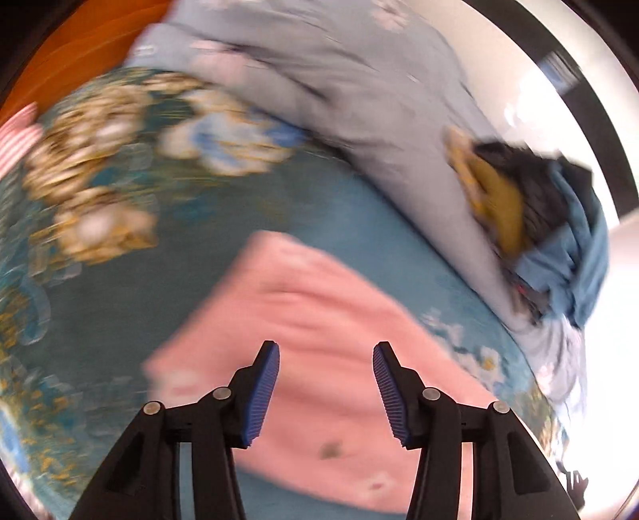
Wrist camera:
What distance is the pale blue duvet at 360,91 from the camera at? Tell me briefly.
The pale blue duvet at 360,91 lies at roughly 24.1 centimeters from the camera.

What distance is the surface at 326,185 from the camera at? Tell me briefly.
The surface at 326,185 lies at roughly 28.5 centimeters from the camera.

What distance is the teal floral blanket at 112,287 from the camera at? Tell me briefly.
The teal floral blanket at 112,287 lies at roughly 15.7 centimeters from the camera.

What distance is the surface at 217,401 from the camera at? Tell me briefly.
The surface at 217,401 lies at roughly 7.0 centimeters from the camera.

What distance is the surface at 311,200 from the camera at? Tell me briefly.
The surface at 311,200 lies at roughly 26.9 centimeters from the camera.

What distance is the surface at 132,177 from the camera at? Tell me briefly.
The surface at 132,177 lies at roughly 18.9 centimeters from the camera.

